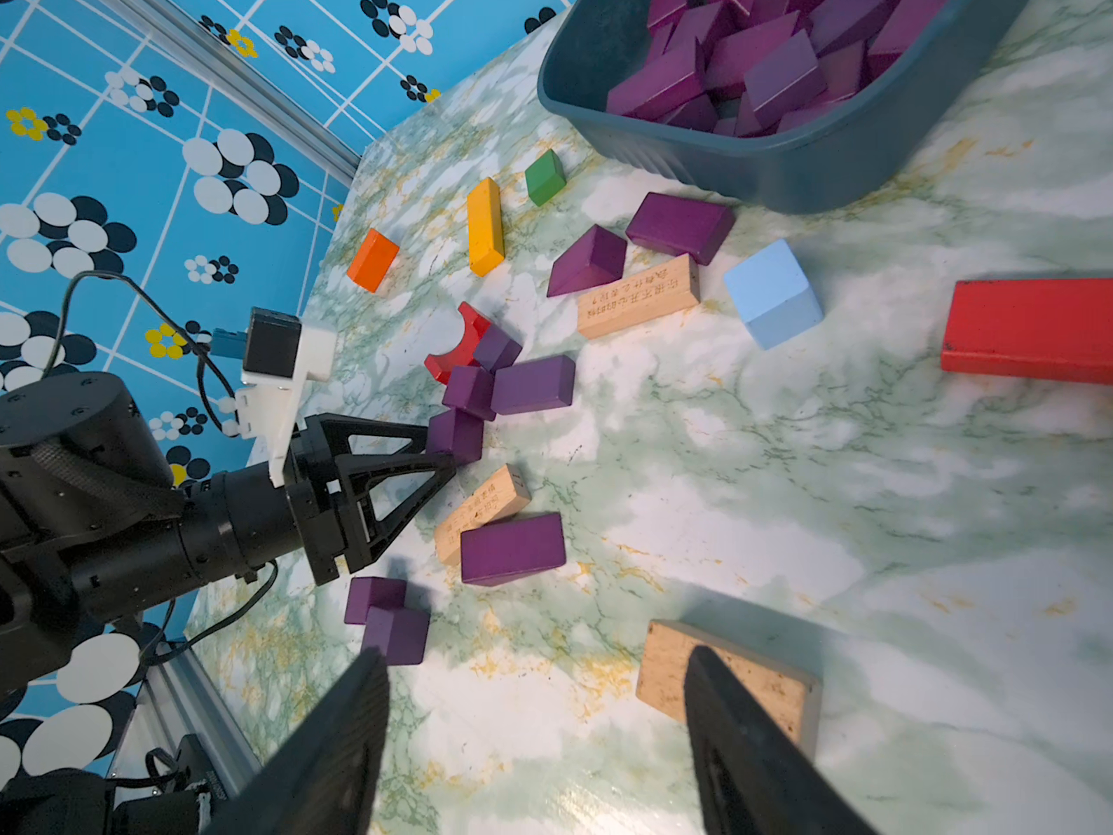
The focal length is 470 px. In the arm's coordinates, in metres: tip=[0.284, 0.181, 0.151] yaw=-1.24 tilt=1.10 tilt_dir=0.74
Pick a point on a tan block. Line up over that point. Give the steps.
Tan block: pixel (653, 293)
Going straight down, the gripper lands at: (737, 677)
Offset right in the image: about -0.005 m
Offset up in the image: about 0.178 m
Image right, in the arm's axes = (cos(yaw), sin(yaw)) = (cos(-1.24), sin(-1.24)) = (0.325, -0.946)
Image up, in the arm's axes = (-sin(yaw), cos(yaw)) = (0.946, 0.325)
Move = offset right * image right + offset up * image up = -0.005 * (0.325, -0.946) + 0.178 * (0.946, 0.325) = (0.167, 0.063) m
New position = tip + move = (0.284, 0.181) + (0.167, 0.063) = (0.451, 0.244) m
Distance to move = sqrt(0.167^2 + 0.063^2) = 0.178 m
Lined up before moving (within 0.02 m)? 0.178 >= 0.02, so no
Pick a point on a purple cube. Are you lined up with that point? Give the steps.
Purple cube: pixel (508, 550)
Going straight down, the gripper lands at: (737, 677)
Offset right in the image: about -0.113 m
Offset up in the image: about 0.059 m
Image right, in the arm's axes = (cos(yaw), sin(yaw)) = (cos(-1.24), sin(-1.24)) = (0.325, -0.946)
Image up, in the arm's axes = (-sin(yaw), cos(yaw)) = (0.946, 0.325)
Move = offset right * image right + offset up * image up = -0.113 * (0.325, -0.946) + 0.059 * (0.946, 0.325) = (0.019, 0.126) m
New position = tip + move = (0.284, 0.181) + (0.019, 0.126) = (0.303, 0.307) m
Distance to move = sqrt(0.019^2 + 0.126^2) = 0.127 m
Lined up (within 0.02 m)? 0.127 >= 0.02, so no
